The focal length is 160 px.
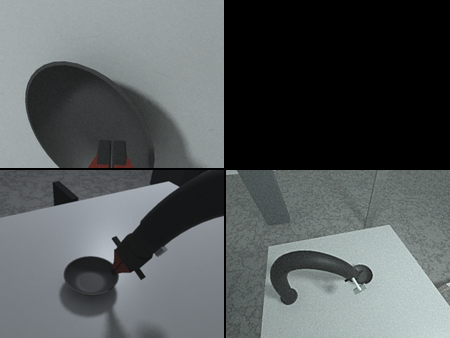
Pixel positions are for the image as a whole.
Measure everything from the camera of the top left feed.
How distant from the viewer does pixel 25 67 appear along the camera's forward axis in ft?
0.65

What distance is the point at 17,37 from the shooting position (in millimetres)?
186

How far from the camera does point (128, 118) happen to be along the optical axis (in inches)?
5.78

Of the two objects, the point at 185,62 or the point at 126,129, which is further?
the point at 126,129

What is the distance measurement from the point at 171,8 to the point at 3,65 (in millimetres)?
217

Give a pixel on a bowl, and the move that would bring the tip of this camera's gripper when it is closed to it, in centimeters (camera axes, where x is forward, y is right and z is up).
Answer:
(84, 115), offset (7.6, -3.0, 0.4)

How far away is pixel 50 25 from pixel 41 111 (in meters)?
0.09

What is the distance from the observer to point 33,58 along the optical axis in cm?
18.6

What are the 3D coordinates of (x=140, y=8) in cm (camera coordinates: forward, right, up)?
(11.4, 2.0, 5.2)

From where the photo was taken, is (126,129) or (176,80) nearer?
(176,80)

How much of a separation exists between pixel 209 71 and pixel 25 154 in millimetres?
312

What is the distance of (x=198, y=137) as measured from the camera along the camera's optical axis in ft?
0.42

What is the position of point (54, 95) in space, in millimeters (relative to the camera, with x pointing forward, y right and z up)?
(174, -61, -12)

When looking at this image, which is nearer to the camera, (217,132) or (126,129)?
(217,132)

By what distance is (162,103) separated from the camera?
0.13 meters

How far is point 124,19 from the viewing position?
12.2 centimetres

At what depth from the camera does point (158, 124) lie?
0.14 m
